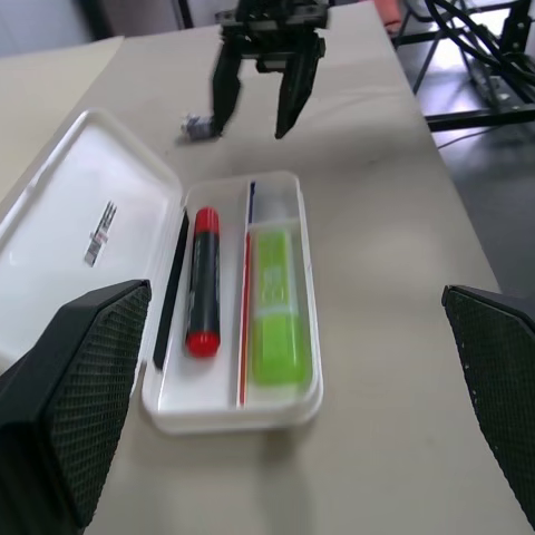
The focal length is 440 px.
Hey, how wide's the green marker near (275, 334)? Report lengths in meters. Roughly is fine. 0.02 meters
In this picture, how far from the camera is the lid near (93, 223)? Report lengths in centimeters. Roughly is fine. 25 centimeters
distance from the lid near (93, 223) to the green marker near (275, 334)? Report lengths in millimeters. 120 millimeters
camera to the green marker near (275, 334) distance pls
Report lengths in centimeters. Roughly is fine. 23 centimeters
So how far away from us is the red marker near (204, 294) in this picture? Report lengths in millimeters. 253 millimeters
